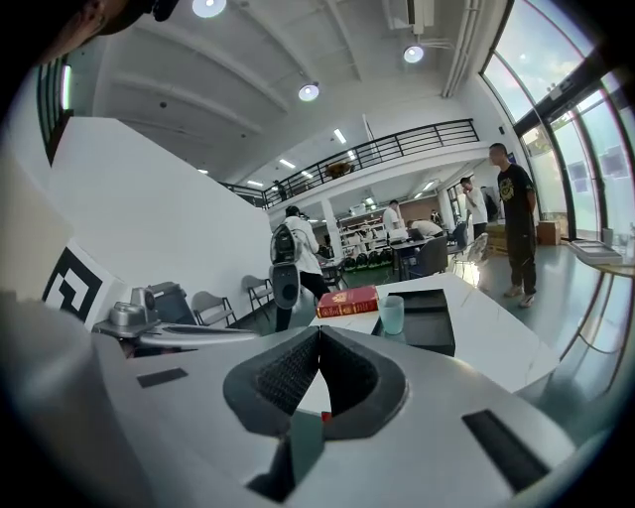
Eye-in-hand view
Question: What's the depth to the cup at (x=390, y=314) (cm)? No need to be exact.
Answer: 38 centimetres.

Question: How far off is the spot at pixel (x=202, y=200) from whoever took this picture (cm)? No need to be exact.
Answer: 207 centimetres.

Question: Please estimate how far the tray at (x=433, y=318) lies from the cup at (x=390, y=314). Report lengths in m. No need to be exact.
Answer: 0.16 metres.

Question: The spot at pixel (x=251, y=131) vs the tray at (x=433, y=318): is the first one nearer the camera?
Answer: No.

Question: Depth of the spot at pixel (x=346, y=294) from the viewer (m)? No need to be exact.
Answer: 0.69 metres.

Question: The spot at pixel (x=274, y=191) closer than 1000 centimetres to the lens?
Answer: Yes.

